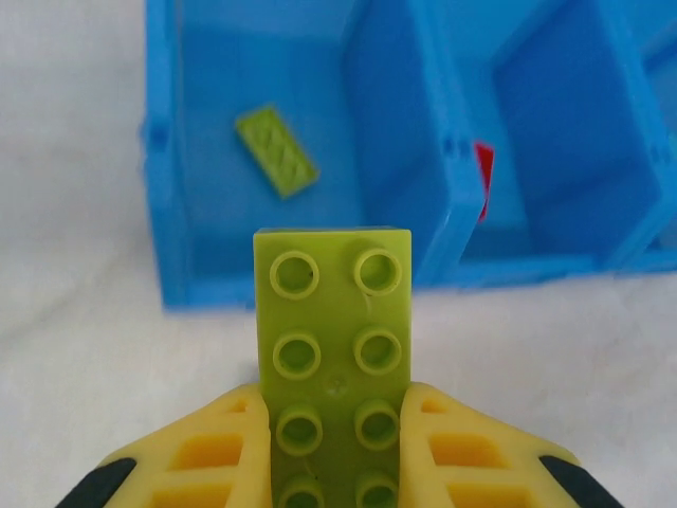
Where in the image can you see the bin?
(254, 233)

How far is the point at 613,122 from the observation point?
282 mm

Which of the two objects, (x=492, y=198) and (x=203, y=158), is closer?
(x=203, y=158)

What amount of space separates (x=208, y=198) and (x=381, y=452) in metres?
0.23

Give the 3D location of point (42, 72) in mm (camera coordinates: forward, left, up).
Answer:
(277, 196, 123)

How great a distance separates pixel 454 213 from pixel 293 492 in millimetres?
162

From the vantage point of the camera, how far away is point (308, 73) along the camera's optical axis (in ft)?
1.09

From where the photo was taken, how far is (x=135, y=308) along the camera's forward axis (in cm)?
25.7

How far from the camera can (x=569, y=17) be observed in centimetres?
31.1

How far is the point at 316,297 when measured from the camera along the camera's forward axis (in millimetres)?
81

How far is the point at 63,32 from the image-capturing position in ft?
0.95

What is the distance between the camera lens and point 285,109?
1.045ft

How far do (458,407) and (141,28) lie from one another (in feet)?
1.13

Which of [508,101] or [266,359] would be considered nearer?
[266,359]

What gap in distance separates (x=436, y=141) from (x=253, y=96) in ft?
0.53

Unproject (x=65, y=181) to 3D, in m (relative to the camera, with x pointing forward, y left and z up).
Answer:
(0.264, 0.171, 0.047)

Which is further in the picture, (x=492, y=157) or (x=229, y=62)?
(x=492, y=157)

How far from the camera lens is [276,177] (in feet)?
0.94
